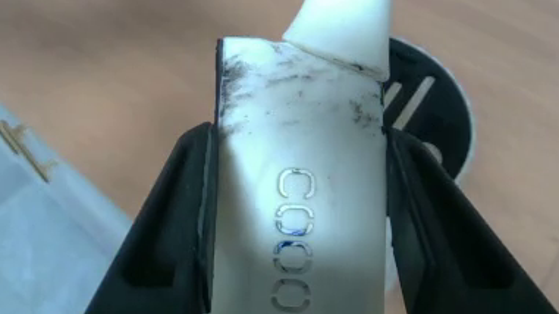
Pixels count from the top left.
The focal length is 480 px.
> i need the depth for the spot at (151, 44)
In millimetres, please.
630mm
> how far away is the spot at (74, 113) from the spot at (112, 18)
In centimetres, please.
17.4cm
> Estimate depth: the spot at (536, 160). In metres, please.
0.524m
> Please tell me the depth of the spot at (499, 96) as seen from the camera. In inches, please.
22.5in
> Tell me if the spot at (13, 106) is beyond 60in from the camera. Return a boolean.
False
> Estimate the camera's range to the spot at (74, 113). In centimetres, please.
56.3cm
